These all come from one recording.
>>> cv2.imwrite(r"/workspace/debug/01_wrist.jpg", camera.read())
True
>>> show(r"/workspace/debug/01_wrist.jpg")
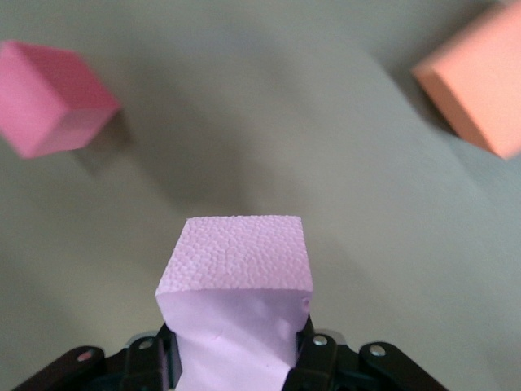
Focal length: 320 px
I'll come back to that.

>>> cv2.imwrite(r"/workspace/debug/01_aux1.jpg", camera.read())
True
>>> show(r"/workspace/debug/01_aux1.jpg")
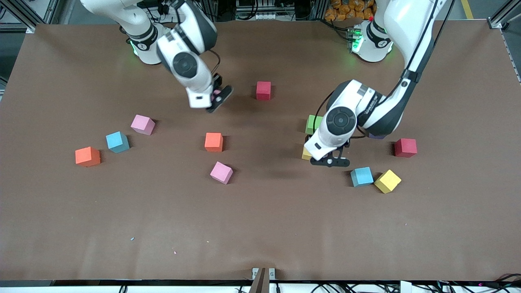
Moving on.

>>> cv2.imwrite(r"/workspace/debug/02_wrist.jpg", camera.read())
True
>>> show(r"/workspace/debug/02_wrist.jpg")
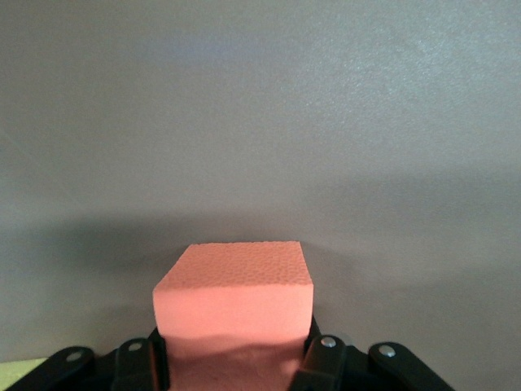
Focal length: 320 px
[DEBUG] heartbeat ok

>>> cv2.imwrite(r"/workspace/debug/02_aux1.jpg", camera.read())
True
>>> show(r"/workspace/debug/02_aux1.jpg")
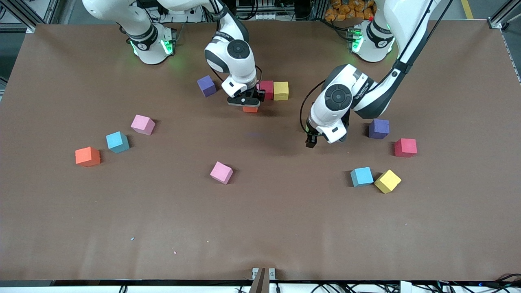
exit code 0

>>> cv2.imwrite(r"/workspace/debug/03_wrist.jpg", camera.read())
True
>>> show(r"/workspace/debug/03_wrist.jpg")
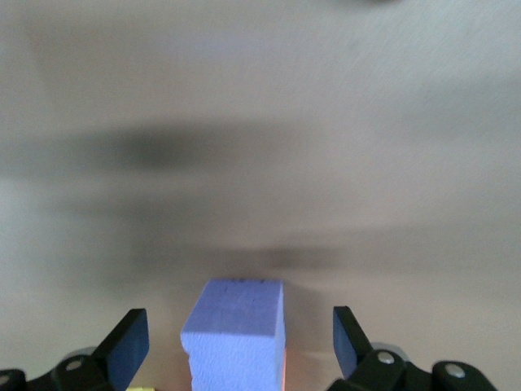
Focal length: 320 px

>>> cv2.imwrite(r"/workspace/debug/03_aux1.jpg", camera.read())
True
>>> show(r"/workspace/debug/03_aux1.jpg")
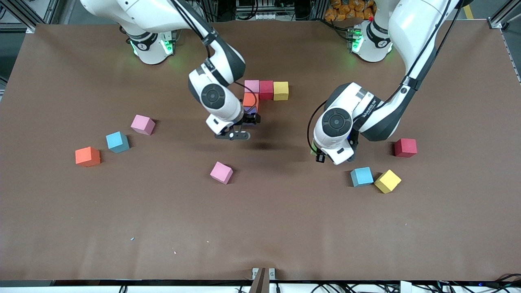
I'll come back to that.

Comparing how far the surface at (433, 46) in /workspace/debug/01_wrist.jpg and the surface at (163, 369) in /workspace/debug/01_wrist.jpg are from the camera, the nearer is the surface at (163, 369) in /workspace/debug/01_wrist.jpg.
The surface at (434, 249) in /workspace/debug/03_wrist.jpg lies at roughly 0.21 m from the camera.
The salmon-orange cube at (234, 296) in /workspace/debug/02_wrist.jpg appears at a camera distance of 0.11 m.
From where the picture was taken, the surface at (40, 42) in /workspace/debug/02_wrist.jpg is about 0.17 m away.
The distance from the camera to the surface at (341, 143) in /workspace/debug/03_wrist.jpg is 0.20 m.
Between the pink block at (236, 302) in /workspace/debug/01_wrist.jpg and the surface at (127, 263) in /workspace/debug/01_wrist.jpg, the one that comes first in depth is the pink block at (236, 302) in /workspace/debug/01_wrist.jpg.
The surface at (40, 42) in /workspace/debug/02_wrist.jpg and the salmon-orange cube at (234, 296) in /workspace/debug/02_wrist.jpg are 0.17 m apart.
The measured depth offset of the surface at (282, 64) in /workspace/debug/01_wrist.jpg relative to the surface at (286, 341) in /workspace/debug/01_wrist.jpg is 0.11 m.
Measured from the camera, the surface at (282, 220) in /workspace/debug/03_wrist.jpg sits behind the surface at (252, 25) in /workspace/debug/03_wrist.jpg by 0.04 m.
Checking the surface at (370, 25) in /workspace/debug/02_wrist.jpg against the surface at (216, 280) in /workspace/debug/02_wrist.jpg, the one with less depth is the surface at (216, 280) in /workspace/debug/02_wrist.jpg.
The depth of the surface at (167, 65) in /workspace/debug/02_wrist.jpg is 0.17 m.
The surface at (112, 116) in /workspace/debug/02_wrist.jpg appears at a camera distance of 0.17 m.
